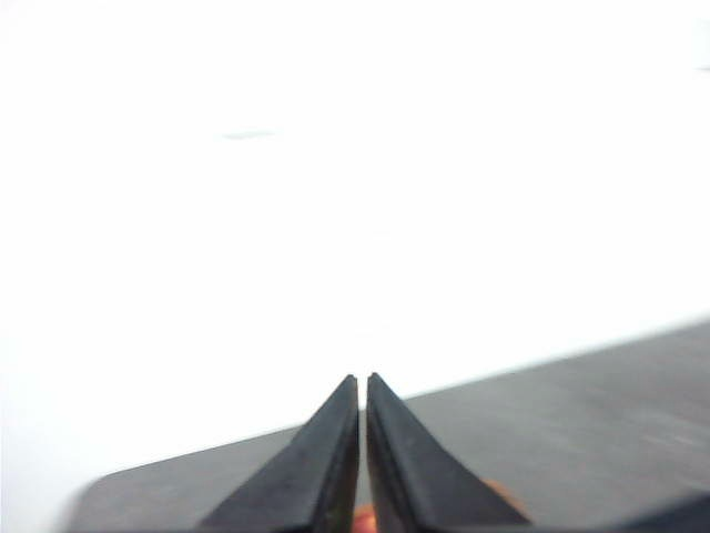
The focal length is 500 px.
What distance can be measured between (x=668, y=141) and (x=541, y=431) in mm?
584

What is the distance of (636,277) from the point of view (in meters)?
0.976

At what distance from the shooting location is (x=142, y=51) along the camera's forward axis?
67.1 cm

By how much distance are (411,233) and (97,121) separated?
476mm

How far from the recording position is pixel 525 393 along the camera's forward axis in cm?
84.4

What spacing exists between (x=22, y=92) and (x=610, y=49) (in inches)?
34.79

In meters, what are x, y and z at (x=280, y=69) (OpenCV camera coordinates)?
(-0.118, -0.282, 0.720)

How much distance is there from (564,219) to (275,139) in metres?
0.519

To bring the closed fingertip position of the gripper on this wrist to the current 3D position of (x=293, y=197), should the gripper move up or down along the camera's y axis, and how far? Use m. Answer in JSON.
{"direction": "up", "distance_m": 0.135}

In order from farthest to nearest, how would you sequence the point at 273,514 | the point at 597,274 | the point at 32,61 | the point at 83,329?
1. the point at 597,274
2. the point at 83,329
3. the point at 32,61
4. the point at 273,514

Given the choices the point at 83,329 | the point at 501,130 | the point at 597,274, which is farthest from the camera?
the point at 597,274

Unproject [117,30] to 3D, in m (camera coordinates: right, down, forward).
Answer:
(-0.320, -0.308, 0.657)

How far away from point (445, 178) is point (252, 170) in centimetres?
30.5

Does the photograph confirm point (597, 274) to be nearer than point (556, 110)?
No

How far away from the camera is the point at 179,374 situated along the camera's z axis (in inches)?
29.73

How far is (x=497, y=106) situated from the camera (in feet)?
2.677

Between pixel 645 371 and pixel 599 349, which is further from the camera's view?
pixel 599 349

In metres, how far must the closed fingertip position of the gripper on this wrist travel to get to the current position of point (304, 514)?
0.054

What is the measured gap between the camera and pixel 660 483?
2.012 ft

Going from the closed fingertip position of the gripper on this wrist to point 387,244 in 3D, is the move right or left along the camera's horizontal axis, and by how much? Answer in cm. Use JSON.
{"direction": "right", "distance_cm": 3.8}

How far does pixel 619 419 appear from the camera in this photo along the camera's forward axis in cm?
74.6

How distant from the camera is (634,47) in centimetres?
86.0

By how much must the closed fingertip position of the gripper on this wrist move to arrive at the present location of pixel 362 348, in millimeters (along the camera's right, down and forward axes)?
(-3, 105, 715)

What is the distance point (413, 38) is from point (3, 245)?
2.098 feet

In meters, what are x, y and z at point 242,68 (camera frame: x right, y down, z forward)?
(-0.169, -0.278, 0.706)

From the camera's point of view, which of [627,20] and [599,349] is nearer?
[627,20]

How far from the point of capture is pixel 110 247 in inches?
27.58
